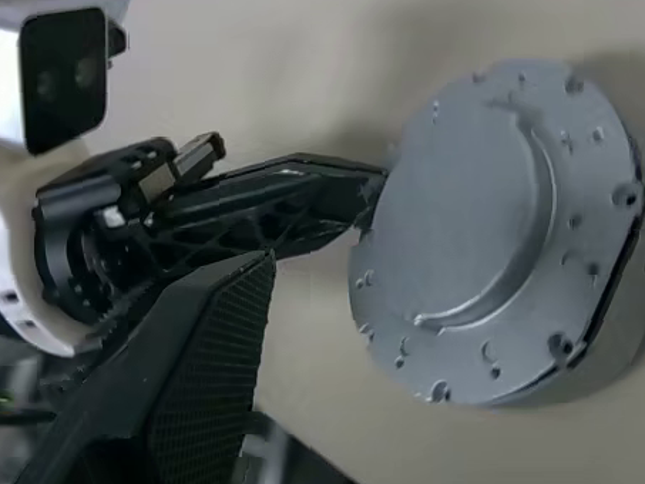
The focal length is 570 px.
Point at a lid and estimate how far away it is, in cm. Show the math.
Position in the image: (501, 221)
Edges: (452, 403), (590, 81)
Span in the image = sqrt((590 - 452)^2 + (403 - 81)^2) = 350 px
Actual span: about 8.2 cm
Depth = focal length * actual span / span in the image = 570 * 8.2 / 350 = 13.4 cm
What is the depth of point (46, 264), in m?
0.162
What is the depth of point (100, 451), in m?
0.055
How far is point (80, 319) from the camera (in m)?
0.167
